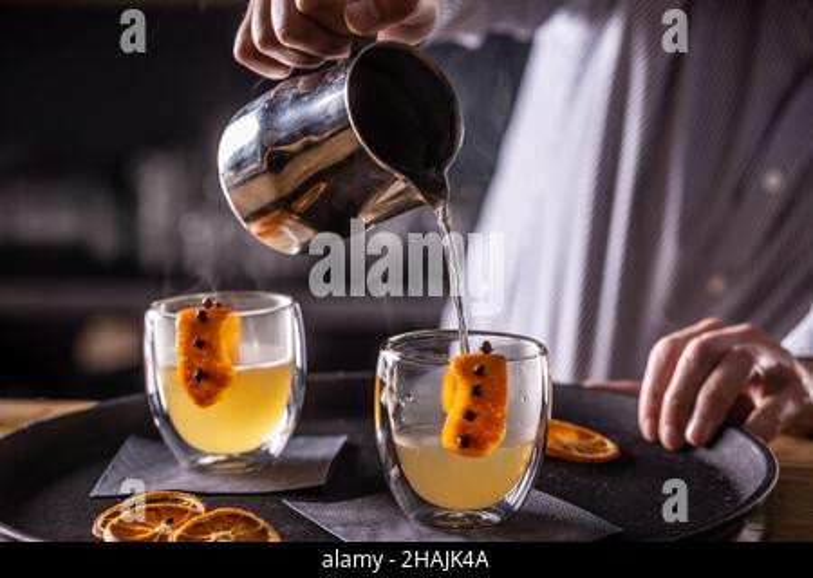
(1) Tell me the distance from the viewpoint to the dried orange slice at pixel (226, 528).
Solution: 0.774 metres
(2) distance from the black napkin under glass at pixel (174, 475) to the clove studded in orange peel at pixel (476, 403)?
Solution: 0.195 metres
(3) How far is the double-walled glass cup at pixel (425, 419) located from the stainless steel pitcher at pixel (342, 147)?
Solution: 0.142 metres
